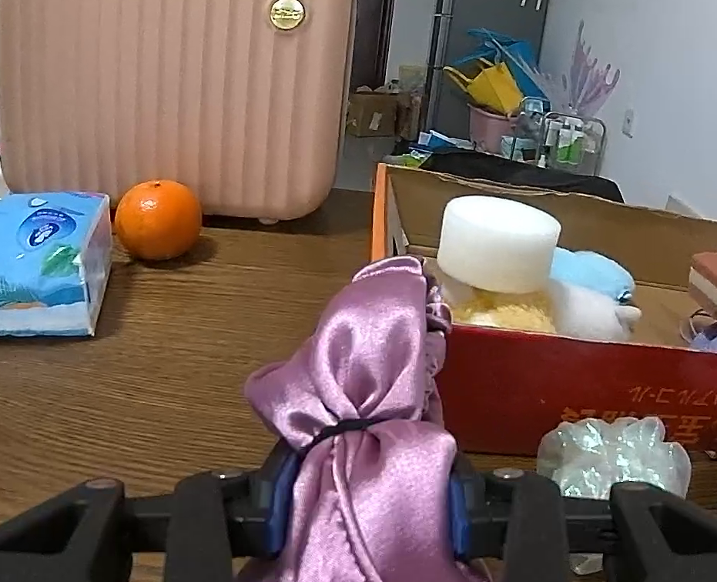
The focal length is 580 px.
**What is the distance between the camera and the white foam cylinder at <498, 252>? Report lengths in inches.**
10.3 inches

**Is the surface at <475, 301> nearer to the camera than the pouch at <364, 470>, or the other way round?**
the pouch at <364, 470>

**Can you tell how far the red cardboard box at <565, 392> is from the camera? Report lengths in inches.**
9.1 inches

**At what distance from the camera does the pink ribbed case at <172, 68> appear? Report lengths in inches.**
15.5 inches

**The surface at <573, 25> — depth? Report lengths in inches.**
88.1 inches

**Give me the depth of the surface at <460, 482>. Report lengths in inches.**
4.3 inches

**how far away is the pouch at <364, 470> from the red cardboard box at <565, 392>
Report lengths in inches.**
5.7 inches

